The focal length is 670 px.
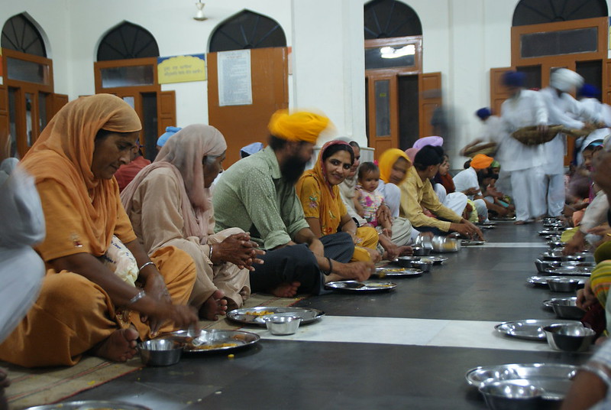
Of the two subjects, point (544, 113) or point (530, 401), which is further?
point (544, 113)

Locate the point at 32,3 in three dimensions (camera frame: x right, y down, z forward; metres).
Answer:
(-3.98, -2.93, 9.84)

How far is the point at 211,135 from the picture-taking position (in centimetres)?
302

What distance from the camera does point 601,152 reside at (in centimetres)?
170

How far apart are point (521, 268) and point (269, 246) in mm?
1863

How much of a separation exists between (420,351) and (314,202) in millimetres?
1758

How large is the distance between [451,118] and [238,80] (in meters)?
4.19

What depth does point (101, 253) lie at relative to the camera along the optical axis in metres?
2.26

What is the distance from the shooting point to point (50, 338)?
2.04m

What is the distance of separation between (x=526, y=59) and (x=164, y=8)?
5.55 m

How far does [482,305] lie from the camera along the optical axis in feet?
9.87

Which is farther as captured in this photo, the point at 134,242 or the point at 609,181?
the point at 134,242

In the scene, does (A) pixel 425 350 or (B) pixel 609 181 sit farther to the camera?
(A) pixel 425 350

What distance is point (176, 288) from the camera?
2.53 meters

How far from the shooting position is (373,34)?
10.2 meters

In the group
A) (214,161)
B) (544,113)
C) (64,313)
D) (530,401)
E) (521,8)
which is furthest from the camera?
(521,8)

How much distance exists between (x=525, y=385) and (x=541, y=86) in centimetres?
874

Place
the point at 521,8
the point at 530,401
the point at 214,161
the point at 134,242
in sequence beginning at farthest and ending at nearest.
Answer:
1. the point at 521,8
2. the point at 214,161
3. the point at 134,242
4. the point at 530,401

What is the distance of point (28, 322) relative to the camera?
203 centimetres

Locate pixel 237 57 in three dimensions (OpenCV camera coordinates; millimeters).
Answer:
(-1018, -2214, 10156)

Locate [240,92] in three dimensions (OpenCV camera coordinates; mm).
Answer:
(-986, -1690, 10188)

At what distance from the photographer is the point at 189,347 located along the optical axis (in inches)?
86.7

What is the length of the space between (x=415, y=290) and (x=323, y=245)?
0.62 metres
